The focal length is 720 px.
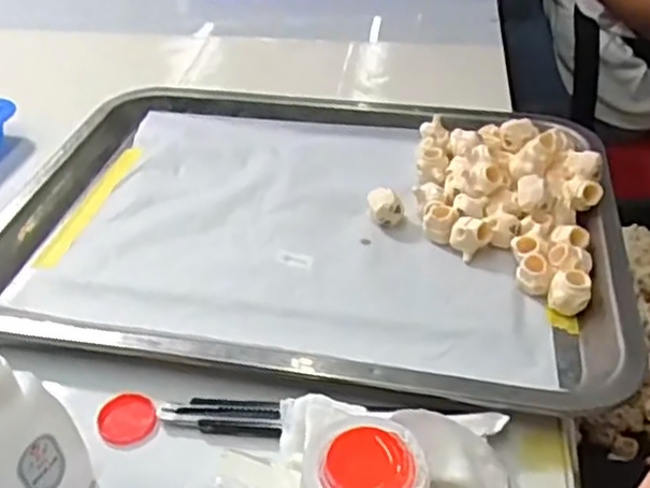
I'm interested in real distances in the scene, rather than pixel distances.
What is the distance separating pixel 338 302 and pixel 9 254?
19.1 cm

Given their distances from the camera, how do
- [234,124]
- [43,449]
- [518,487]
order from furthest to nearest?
1. [234,124]
2. [518,487]
3. [43,449]

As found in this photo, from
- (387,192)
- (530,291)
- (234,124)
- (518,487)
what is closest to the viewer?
(518,487)

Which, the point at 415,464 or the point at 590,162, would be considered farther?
the point at 590,162

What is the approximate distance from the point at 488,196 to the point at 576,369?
11.8 centimetres

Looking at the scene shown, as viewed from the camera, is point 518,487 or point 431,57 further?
point 431,57

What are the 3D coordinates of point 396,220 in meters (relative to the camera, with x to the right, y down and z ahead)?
(0.042, -0.014, 0.425)

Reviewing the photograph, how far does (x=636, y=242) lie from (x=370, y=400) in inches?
18.71

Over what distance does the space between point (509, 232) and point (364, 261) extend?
0.083m

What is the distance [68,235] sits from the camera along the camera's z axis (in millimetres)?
438

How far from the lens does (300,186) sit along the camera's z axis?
468 mm

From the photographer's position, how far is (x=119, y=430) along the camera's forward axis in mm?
319

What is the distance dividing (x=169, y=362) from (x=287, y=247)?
0.109m

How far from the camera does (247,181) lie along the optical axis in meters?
0.474

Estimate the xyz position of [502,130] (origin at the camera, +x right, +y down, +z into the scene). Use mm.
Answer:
(117, -75, 478)

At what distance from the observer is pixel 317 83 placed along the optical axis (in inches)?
26.86

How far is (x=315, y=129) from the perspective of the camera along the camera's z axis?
1.704 feet

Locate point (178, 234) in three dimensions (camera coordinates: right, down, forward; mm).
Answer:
(-87, -5, 429)

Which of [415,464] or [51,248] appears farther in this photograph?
[51,248]

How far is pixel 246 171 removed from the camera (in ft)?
1.581

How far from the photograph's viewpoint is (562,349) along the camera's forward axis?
0.358 meters

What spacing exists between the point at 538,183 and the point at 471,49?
27.2cm

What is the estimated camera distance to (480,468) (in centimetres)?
28.9
